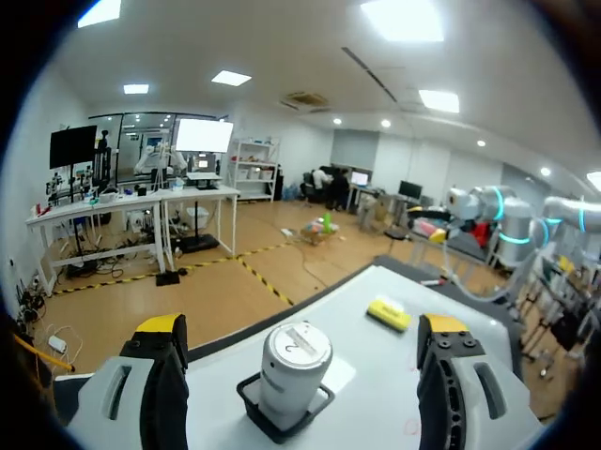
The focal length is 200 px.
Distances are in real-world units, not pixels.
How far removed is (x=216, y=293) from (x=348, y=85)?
11.405ft

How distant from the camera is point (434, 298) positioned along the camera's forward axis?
52.1 centimetres

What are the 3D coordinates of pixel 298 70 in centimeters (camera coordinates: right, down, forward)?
(-10.7, -248.7, 232.0)

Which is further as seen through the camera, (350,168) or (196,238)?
(350,168)

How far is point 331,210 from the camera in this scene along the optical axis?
5.162 m

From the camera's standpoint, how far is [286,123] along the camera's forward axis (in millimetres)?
4715

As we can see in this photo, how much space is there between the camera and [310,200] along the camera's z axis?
546.4 centimetres

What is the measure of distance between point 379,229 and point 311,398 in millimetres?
3956

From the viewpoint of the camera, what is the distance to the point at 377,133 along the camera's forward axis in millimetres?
4498

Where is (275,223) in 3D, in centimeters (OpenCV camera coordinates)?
(-51.2, -14.4, 343.6)

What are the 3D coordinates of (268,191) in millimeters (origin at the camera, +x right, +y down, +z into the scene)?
(-979, -1065, 5137)

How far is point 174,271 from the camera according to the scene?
62.84 inches

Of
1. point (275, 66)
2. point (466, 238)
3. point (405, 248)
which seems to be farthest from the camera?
point (405, 248)

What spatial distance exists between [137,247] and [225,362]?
202.1cm

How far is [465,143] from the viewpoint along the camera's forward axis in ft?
9.982

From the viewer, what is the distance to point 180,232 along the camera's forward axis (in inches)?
93.44

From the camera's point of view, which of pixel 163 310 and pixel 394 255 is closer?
pixel 163 310

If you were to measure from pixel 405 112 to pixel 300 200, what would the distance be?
3701 mm

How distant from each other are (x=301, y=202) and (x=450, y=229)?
5253 millimetres

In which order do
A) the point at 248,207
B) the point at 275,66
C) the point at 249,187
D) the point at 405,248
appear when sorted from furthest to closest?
the point at 249,187, the point at 248,207, the point at 405,248, the point at 275,66

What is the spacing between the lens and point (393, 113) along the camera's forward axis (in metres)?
3.165

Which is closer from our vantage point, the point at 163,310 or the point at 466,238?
the point at 163,310

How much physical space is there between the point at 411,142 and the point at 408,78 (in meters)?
2.489
